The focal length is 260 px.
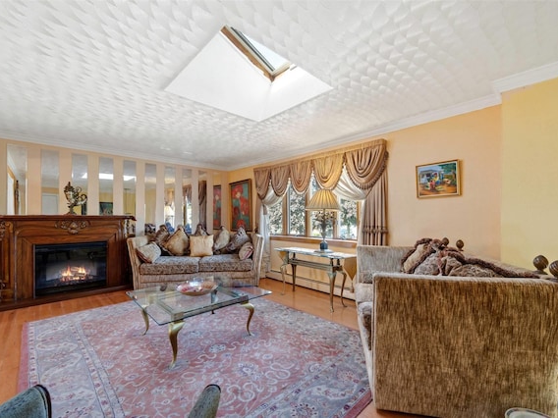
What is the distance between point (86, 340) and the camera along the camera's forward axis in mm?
2617

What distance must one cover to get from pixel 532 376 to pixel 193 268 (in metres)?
4.07

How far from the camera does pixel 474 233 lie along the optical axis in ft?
8.81

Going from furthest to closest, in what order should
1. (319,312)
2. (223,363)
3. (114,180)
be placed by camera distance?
(114,180), (319,312), (223,363)

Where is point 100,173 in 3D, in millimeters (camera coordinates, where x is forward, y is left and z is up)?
(4839, 3233, 653)

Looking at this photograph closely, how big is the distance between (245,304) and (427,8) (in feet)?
9.00

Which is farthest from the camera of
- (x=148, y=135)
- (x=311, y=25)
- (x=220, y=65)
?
(x=148, y=135)

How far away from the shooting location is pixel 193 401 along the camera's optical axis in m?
1.73

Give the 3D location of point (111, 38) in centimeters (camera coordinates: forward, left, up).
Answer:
(183, 115, 118)

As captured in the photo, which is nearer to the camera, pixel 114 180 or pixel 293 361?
pixel 293 361

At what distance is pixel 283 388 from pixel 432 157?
9.39 feet

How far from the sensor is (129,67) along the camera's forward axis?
7.14 ft

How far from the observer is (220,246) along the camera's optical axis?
500 cm

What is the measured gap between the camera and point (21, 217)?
379cm

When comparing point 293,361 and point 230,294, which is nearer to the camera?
point 293,361

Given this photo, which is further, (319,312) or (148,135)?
(148,135)

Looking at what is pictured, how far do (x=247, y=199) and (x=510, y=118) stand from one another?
4543 mm

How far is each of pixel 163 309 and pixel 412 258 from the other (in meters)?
2.47

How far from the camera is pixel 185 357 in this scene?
2.28m

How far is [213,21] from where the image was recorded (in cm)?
167

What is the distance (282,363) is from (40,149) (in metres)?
4.84

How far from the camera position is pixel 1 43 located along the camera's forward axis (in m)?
1.91

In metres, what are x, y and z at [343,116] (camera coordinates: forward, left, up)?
(3.14, -0.80, 1.14)
